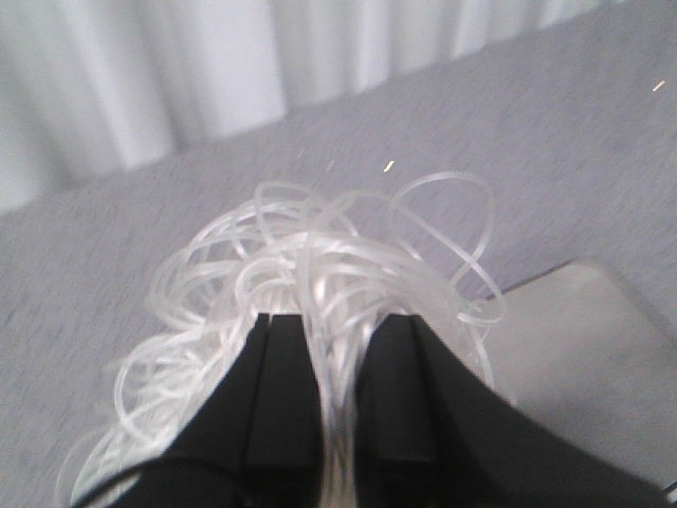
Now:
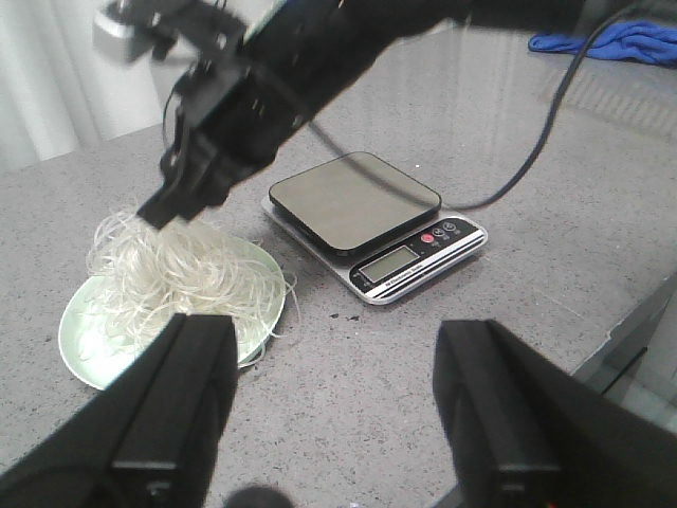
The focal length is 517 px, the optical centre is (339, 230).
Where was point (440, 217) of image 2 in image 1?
out of view
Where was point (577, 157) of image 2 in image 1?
out of view
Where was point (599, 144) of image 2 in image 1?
out of view
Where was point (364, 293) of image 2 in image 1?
out of view
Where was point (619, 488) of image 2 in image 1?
on the gripper
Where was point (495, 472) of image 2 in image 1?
on the gripper
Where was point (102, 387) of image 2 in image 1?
out of view
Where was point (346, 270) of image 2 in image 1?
out of view
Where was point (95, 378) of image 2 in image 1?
out of view
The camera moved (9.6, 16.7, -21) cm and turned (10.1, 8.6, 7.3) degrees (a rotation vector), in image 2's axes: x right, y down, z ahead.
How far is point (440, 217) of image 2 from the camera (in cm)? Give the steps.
Match in image 1: out of view, so can't triangulate
Depth: about 51.0 cm
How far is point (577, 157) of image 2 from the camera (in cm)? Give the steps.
Match in image 1: out of view, so can't triangulate
Depth: about 63.2 cm
